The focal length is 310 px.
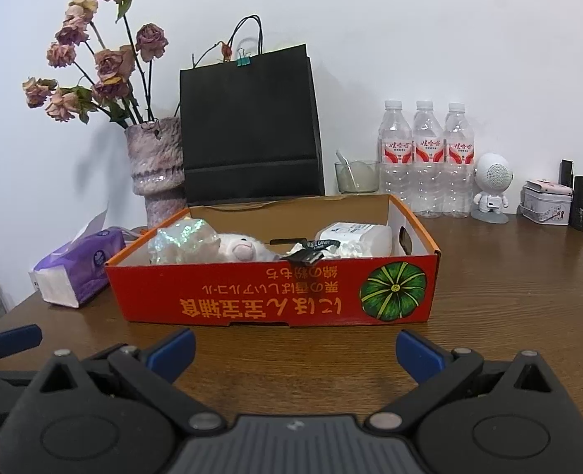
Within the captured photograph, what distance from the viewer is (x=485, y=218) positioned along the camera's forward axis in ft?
1.674

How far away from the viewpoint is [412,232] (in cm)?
31.6

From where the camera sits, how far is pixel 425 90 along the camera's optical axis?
0.517 m

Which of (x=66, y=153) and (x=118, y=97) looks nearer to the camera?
(x=118, y=97)

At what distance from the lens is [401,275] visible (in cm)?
24.1

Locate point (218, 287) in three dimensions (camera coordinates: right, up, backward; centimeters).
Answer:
(-6.5, -4.5, -26.6)

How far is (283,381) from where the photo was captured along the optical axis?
212mm

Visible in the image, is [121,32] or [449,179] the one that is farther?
[121,32]

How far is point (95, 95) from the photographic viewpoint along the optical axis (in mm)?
521

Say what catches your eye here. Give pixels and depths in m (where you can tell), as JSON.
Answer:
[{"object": "red cardboard box", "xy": [279, 291], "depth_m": 0.260}, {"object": "white pack", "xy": [353, 237]}, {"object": "glass cup", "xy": [356, 177]}, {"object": "purple tissue box", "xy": [76, 266], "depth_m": 0.336}, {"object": "plush toy", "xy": [242, 247], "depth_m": 0.309}]

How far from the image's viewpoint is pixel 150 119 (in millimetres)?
531

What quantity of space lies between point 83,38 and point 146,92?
179mm

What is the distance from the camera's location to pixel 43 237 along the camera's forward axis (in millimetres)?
864

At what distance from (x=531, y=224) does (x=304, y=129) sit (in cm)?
48.0

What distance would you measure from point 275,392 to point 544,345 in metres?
0.239

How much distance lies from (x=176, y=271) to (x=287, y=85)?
36.2 cm

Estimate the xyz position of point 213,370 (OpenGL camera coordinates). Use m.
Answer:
(-0.064, -0.108, -0.228)

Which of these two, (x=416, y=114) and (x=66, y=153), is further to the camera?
(x=66, y=153)
